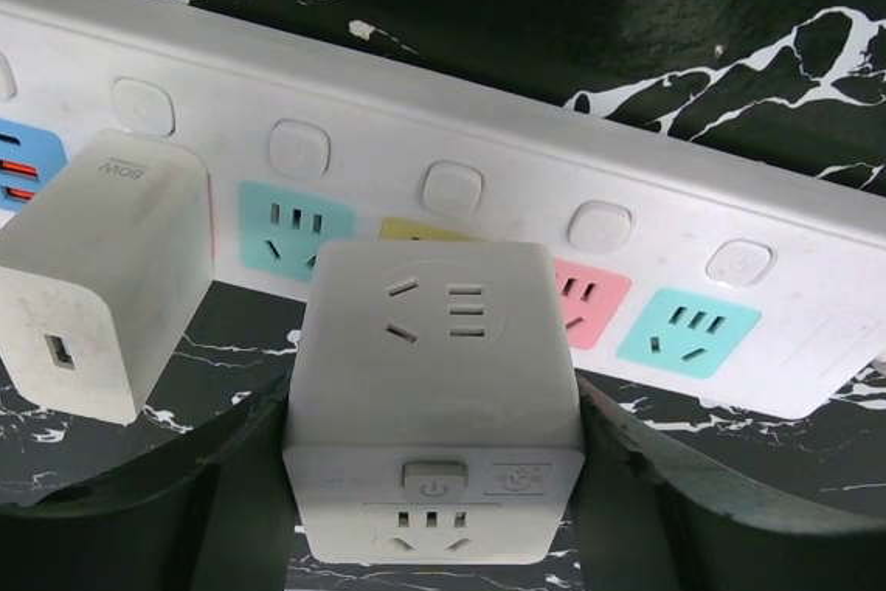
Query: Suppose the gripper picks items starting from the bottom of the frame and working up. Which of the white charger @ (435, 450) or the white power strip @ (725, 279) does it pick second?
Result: The white power strip.
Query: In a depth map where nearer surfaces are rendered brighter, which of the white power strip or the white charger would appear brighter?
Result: The white charger.
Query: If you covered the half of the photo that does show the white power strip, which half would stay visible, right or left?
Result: Left.
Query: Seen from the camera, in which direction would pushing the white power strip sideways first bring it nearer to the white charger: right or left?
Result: Left.
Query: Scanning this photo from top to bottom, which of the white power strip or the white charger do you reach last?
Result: The white charger.
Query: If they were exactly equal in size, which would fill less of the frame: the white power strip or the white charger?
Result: The white power strip.
